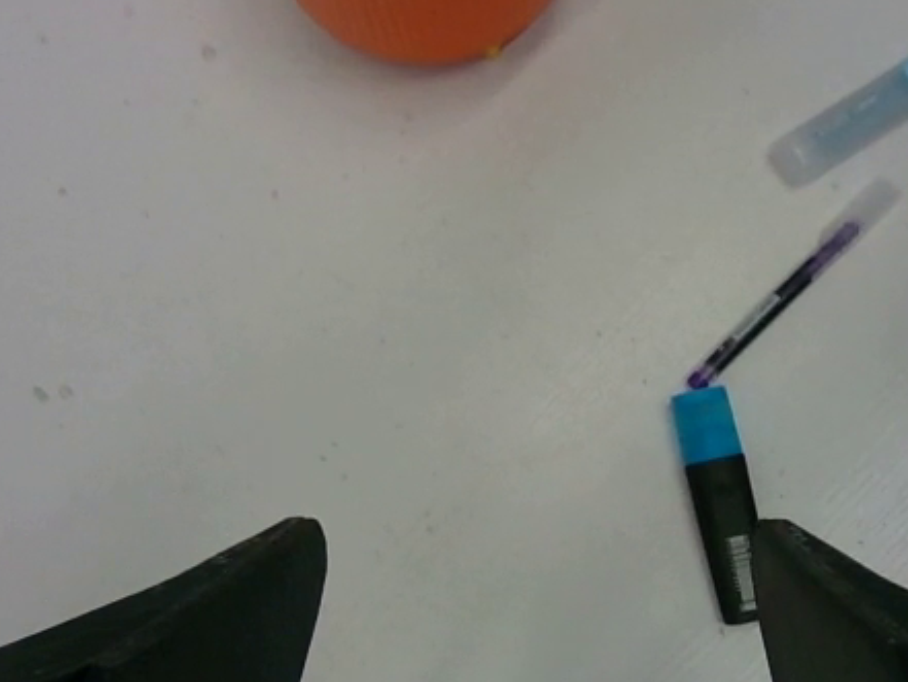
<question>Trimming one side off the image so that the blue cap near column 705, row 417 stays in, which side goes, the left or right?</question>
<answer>Left.</answer>
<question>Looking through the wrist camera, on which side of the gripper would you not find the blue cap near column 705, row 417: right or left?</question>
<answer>Left.</answer>
